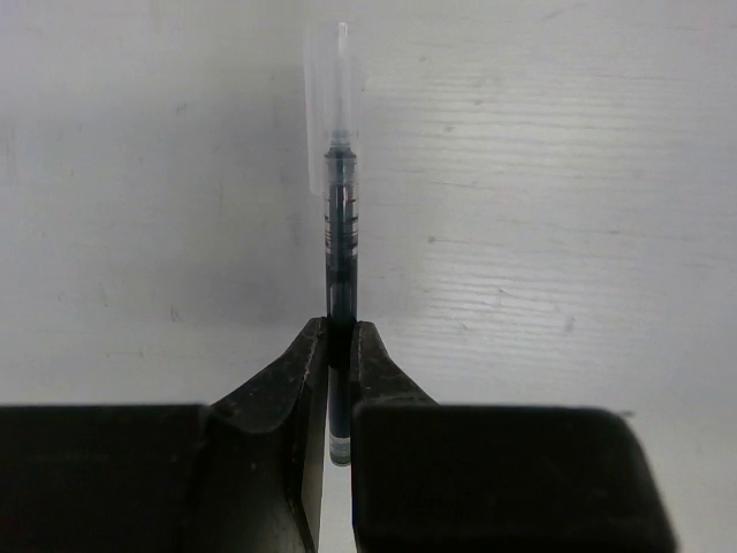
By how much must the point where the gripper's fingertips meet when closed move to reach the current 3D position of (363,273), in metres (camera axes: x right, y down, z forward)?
(0.007, -0.020, 0.043)

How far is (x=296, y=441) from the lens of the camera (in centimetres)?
6.8

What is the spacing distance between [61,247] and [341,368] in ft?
0.470

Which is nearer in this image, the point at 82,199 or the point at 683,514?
the point at 82,199

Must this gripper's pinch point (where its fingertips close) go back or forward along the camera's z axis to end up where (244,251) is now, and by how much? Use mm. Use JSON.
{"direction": "forward", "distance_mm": 43}

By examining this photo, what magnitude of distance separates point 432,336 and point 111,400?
0.508 ft

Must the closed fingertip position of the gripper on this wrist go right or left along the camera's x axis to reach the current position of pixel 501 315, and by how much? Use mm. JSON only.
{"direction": "right", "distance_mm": 67}

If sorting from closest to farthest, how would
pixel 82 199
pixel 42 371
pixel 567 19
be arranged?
pixel 567 19, pixel 82 199, pixel 42 371

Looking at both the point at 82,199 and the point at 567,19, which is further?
the point at 82,199

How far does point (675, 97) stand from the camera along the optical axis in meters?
0.170

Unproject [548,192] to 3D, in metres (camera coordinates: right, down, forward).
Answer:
(0.076, -0.035, 0.181)

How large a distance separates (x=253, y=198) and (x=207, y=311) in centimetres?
5.5

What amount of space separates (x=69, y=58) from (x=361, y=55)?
0.374 feet

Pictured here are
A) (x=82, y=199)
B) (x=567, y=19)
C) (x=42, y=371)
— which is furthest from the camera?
(x=42, y=371)

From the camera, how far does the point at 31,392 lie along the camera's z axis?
21.5 cm

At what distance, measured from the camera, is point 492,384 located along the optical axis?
20.4 centimetres

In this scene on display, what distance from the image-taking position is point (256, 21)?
6.65 inches

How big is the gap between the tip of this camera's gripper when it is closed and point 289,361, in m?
0.045

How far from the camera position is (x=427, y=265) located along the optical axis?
0.191m

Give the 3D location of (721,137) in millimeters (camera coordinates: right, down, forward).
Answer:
(140, -55, 173)

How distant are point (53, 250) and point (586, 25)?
0.234 metres

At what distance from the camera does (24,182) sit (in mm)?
188

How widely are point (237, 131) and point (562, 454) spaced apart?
0.578 feet

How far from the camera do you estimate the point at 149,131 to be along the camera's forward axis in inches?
7.13

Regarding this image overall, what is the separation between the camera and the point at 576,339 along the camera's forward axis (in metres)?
0.197

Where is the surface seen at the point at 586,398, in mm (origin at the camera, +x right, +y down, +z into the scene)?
(103, 53, 204)

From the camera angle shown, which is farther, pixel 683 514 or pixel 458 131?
pixel 683 514
